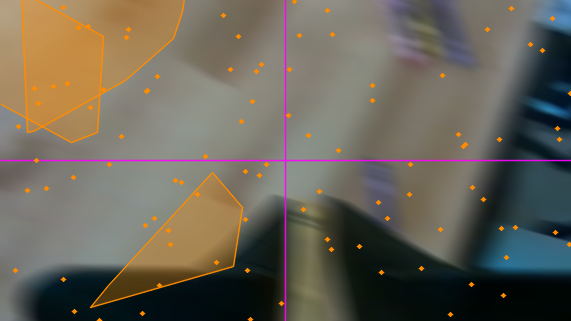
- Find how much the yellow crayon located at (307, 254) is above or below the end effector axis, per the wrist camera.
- Down: 0.053 m
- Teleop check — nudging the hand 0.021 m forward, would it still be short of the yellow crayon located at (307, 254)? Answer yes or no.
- Yes
